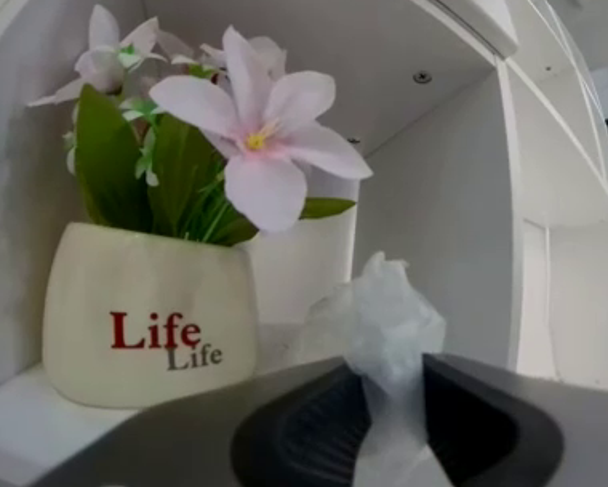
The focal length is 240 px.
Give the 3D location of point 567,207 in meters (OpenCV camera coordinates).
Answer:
(0.573, -0.080, 0.324)

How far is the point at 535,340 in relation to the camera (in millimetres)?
439

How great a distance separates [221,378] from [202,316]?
0.109 feet

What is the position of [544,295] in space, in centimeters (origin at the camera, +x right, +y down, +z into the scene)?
(69.1, 17.0, 47.1)

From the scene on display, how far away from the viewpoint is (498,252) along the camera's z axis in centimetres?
11.0

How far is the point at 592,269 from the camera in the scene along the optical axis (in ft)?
1.17

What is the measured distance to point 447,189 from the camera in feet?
0.52

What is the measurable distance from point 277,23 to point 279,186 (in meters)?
0.15

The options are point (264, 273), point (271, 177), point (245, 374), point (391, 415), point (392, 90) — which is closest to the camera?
point (271, 177)

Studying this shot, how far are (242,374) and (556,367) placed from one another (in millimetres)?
885

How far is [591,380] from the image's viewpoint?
309 mm

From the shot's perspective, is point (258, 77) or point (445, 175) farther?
point (445, 175)

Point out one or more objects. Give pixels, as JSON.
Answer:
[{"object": "pack", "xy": [384, 327]}]

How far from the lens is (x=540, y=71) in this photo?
30.0cm

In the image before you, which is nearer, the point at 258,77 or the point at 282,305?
the point at 258,77

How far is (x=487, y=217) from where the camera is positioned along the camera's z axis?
0.394ft

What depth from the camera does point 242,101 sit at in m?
0.07

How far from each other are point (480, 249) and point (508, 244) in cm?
2.0
